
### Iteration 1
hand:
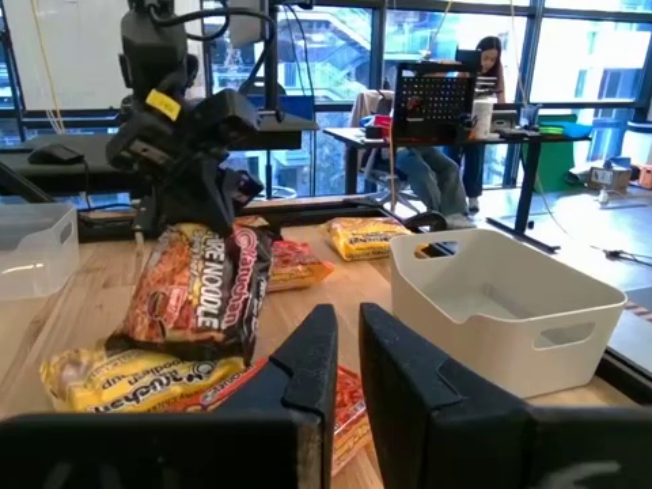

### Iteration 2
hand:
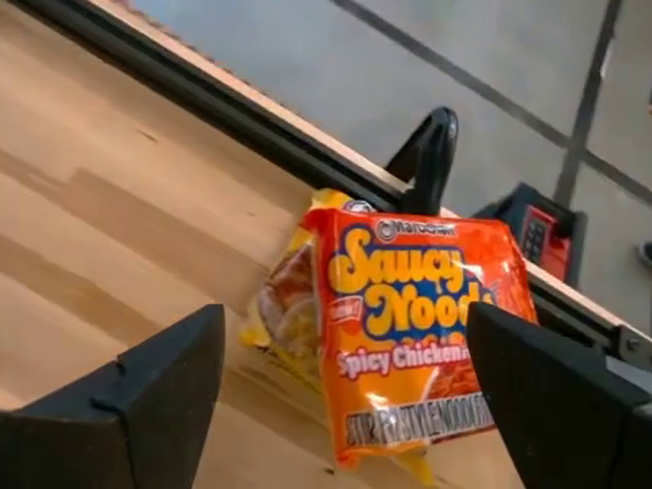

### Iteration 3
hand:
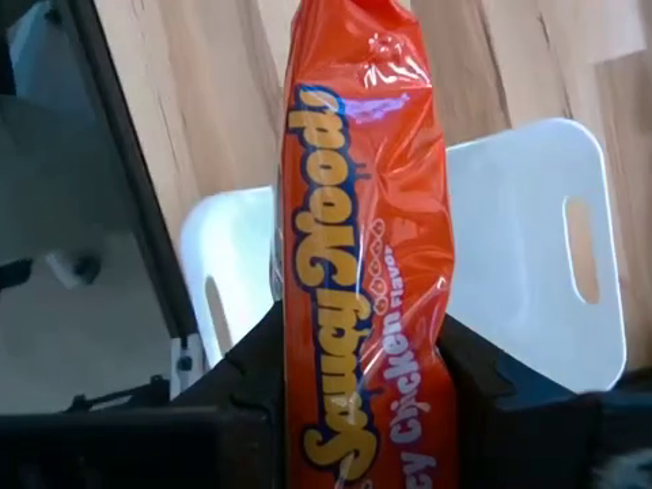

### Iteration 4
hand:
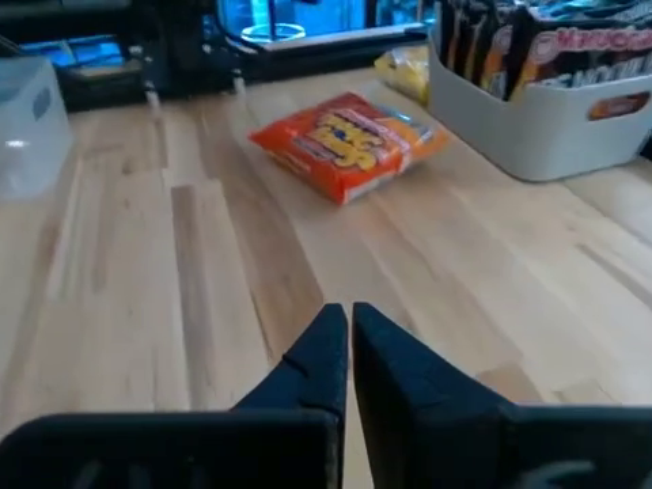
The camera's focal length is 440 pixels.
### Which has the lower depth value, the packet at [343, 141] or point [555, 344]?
point [555, 344]

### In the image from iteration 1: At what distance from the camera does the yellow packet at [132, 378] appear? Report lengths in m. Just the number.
0.32

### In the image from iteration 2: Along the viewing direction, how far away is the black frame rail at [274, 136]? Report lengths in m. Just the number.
0.28

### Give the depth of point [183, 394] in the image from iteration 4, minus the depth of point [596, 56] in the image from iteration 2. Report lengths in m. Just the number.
-1.85

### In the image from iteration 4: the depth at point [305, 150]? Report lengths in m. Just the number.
0.36

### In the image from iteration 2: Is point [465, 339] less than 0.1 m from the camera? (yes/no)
no

